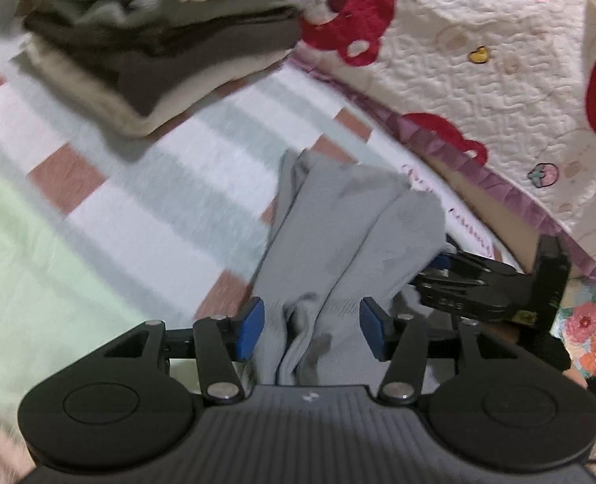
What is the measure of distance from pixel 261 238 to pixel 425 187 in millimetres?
357

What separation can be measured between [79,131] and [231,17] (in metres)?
0.201

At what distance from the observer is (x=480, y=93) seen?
42.1 centimetres

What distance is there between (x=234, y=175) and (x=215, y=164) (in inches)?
0.93

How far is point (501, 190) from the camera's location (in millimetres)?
519

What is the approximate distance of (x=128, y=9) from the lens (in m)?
0.154

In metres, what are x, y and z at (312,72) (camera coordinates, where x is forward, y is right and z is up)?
(0.506, 0.025, 0.323)

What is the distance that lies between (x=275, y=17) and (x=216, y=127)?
0.642ft

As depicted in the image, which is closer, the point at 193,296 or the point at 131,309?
the point at 131,309

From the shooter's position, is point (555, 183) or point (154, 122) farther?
point (555, 183)

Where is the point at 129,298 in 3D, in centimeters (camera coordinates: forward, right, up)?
(19.3, -12.4, -4.2)

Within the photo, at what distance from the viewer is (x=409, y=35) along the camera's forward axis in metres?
0.407

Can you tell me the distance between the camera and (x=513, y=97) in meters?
0.396

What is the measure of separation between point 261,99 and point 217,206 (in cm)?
20.6

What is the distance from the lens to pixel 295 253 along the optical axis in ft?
0.888

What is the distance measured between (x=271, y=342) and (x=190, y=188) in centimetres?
15.6

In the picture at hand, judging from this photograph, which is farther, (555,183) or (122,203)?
(555,183)

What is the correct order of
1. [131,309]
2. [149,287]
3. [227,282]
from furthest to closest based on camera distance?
[227,282]
[149,287]
[131,309]

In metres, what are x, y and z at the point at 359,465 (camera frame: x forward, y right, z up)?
(0.041, 0.010, -0.040)

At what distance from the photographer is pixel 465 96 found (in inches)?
17.27

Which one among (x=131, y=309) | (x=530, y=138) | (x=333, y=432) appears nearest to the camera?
(x=333, y=432)

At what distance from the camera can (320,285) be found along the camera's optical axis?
0.264 m

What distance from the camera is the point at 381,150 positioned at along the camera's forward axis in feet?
1.589
